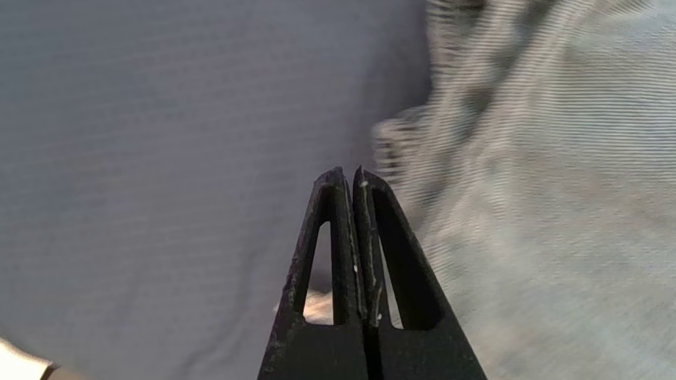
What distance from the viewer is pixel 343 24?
22.8cm

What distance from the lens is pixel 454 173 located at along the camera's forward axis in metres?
0.173

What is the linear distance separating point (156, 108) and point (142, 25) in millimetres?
42

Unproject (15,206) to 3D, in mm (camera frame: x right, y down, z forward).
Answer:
(-165, 9, 226)

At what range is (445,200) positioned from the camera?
0.172m

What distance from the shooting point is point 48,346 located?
0.238 meters

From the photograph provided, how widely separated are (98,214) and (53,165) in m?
0.034

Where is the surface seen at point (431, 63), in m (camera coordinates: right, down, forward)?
(0.045, -0.062, 0.232)

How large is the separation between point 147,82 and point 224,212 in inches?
2.99

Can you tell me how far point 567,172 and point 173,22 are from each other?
0.632 ft

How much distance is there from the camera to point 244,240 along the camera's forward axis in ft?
0.748

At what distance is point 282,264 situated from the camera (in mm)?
229

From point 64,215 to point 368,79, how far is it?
167mm

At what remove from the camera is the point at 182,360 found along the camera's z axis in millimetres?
231

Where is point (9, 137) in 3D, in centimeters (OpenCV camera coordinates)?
(-16.7, -2.7, 22.5)

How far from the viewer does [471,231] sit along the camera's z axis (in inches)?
6.87

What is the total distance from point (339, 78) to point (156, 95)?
0.092m

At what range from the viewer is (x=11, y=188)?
8.88 inches
